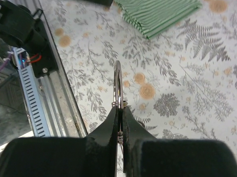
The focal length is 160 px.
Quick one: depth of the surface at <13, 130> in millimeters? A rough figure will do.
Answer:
Around 435 mm.
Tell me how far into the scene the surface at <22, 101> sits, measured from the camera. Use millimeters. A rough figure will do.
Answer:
Around 452 mm.
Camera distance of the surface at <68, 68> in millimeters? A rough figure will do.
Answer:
Around 454 mm.
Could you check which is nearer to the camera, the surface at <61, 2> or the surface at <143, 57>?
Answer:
The surface at <143, 57>.
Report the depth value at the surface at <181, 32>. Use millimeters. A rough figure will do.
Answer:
Around 426 mm.
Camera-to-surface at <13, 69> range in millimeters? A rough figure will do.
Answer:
Around 487 mm.
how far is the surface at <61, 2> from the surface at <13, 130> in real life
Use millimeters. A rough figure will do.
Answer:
Around 420 mm.
